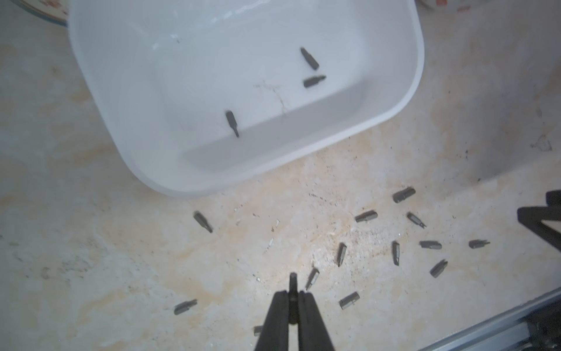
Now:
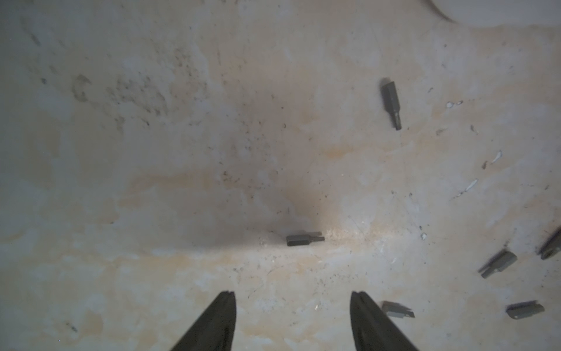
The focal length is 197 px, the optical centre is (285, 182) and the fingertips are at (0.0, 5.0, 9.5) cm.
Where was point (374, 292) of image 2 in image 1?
[245, 323]
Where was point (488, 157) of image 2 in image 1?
[272, 224]
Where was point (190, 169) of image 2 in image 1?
[110, 291]
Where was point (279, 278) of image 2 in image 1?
[181, 335]
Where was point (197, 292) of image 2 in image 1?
out of view
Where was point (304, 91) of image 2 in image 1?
[156, 232]
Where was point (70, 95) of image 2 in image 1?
[40, 278]
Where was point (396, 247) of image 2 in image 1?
[245, 291]
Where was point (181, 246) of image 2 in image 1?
[117, 335]
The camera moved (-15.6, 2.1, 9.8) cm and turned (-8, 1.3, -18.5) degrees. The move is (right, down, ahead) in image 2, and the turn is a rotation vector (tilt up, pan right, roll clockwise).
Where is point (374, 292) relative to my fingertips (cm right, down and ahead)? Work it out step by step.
Match in image 1: (245, 323)
Lens distortion: small
With the camera's turn undone = (245, 323) rotated by (8, -1.3, 18.5) degrees = (208, 268)
Disparity in x = 208 - 374 = -166 px
Pixels from centre = 208 - 285 = -77 px
Depth = (focal length * move right - pixels from centre * move ahead) / disparity = (197 * (-15.6) - (-77) * 9.8) / (-166) = (-3073.2 - (-754.6)) / (-166) = -2318.6 / (-166) = 14.0 cm
Right of the camera ≈ 6.4 cm
Down from the camera ≈ 7.3 cm
Offset = (right, down, depth) - fingertips = (6.4, 7.3, 14.0) - (0.0, 5.0, 9.5) = (6.4, 2.3, 4.5) cm
Between the fingers? no
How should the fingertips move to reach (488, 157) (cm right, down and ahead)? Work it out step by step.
Match in image 1: (272, 224)
Lens distortion: small
With the camera's turn undone = (272, 224) rotated by (8, -1.3, 18.5) degrees = (260, 190)
Disparity in x = 260 - 488 = -228 px
Pixels from centre = 260 - 285 = -25 px
Depth = (focal length * move right - pixels from centre * move ahead) / disparity = (197 * (-15.6) - (-25) * 9.8) / (-228) = (-3073.2 - (-245)) / (-228) = -2828.2 / (-228) = 12.4 cm
Right of the camera = (x - centre x) * depth / focal length = (488 - 285) * 12.4 / 197 = 12.8 cm
Down from the camera = (y - centre y) * depth / focal length = (157 - 182) * 12.4 / 197 = -1.6 cm
Offset = (right, down, depth) - fingertips = (12.8, -1.6, 12.4) - (0.0, 5.0, 9.5) = (12.8, -6.6, 2.9) cm
Between the fingers? no
